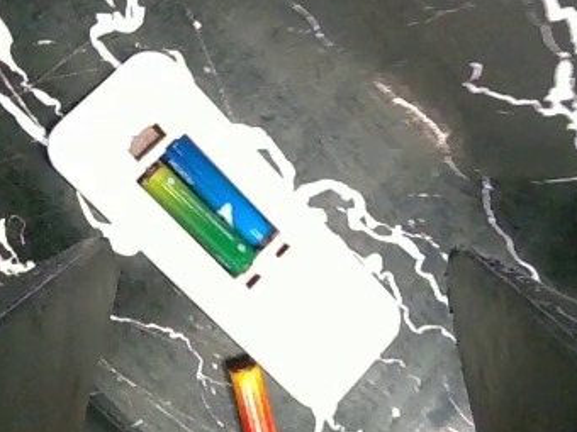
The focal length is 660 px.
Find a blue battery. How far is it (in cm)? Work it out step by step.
Position in the image: (187, 161)
Endpoints: (170, 144), (266, 240)
Size in the image = √((266 - 170)² + (240 - 144)²) = 136 px
Real size ≈ 4.4 cm
Distance from the camera = focal length · real size / size in the image = 660 · 4.4 / 136 = 21.4 cm
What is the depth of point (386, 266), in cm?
25.2
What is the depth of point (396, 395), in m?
0.26
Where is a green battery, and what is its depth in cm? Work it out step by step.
Position in the image: (168, 188)
Endpoints: (147, 170), (248, 267)
Size in the image = √((248 - 147)² + (267 - 170)²) = 140 px
Real size ≈ 4.4 cm
Distance from the camera = focal length · real size / size in the image = 660 · 4.4 / 140 = 20.7 cm
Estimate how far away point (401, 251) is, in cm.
25.4
